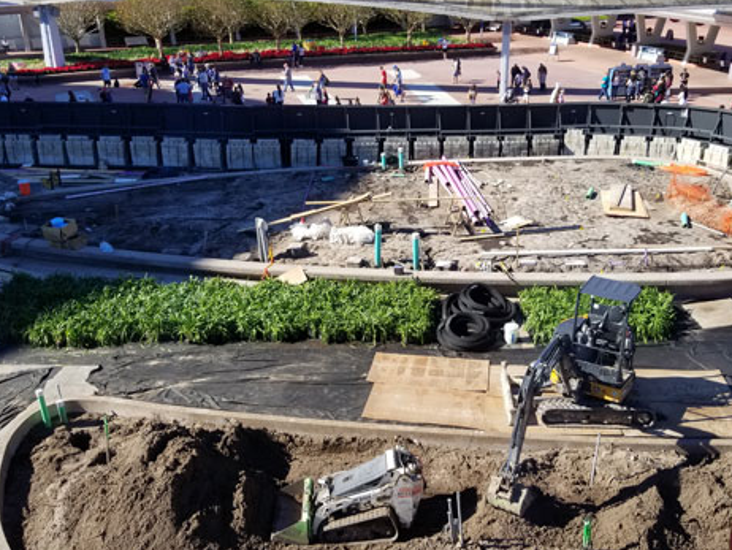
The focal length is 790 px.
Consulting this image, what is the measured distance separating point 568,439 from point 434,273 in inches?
235

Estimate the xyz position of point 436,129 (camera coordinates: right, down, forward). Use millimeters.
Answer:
(2415, -4982, 26786)

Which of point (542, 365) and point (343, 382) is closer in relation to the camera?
point (542, 365)

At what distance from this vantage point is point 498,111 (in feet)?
87.7

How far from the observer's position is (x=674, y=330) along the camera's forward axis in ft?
50.9

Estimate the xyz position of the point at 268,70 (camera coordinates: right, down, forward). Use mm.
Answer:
(-5379, -11321, 43811)

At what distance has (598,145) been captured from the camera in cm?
2687

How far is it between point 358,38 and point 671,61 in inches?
810

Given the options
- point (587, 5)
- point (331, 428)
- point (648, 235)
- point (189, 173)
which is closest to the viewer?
point (331, 428)

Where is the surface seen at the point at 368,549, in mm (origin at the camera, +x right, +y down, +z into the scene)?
(34, 3561, 10215)

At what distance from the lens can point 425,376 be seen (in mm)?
14215

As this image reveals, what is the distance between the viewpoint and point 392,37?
54832mm

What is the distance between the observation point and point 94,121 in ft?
89.4

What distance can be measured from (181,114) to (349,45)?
25349mm

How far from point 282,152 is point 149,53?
26.6m

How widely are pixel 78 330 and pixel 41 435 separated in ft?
10.4

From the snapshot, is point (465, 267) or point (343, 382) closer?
point (343, 382)

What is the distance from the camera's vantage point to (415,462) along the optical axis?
1037cm

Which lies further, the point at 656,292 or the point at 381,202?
the point at 381,202

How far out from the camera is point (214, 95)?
34.9 m

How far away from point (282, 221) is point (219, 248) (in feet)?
6.01

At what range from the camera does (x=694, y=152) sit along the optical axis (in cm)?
2541

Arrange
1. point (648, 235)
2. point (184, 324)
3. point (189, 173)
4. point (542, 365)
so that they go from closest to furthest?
point (542, 365) < point (184, 324) < point (648, 235) < point (189, 173)
